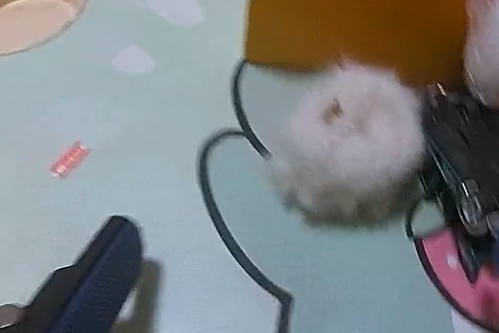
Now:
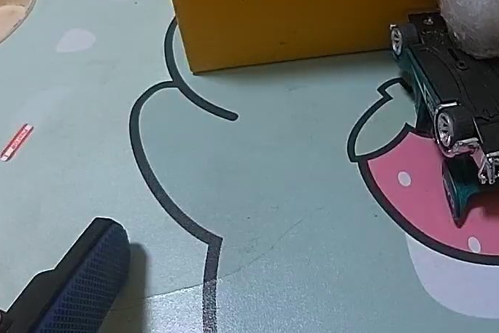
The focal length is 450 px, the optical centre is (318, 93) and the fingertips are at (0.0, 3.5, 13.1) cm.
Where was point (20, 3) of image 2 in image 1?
out of view
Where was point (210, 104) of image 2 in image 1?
[281, 163]
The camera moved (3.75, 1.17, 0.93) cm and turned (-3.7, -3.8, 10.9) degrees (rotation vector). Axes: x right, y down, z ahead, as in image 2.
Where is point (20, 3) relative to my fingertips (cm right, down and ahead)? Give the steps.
Match in image 1: out of view, so can't triangulate
Estimated depth ≈ 20.9 cm
Right of the camera ≈ -16.7 cm
Down from the camera ≈ -5.1 cm
Offset = (right, down, depth) - fingertips = (-16.7, -5.1, 20.9) - (0.0, 3.5, 13.1) = (-16.7, -8.6, 7.8) cm
Between the fingers? no
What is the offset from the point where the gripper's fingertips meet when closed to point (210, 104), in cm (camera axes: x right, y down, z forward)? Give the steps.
Match in image 1: (281, 163)
Lens distortion: small
Corrected for the turn = (281, 163) rotated by (3.7, 3.8, -10.9) degrees = (322, 136)
Shift in x = 322 - 210 = 112 px
Pixels from centre = 322 - 318 = 4 px
Depth = (focal length · move right - pixels from centre · move ahead) / shift = (450 · 3.75 - 4 · 0.93) / 112 = (1687.5 - 3.72) / 112 = 1683.78 / 112 = 15.0 cm
Right of the camera = (x - centre x) · depth / focal length = (210 - 318) · 15.0 / 450 = -3.6 cm
Down from the camera = (y - centre y) · depth / focal length = (104 - 93) · 15.0 / 450 = 0.4 cm
Offset = (right, down, depth) - fingertips = (-3.6, 0.4, 15.0) - (0.0, 3.5, 13.1) = (-3.6, -3.1, 1.9) cm
Between the fingers? no
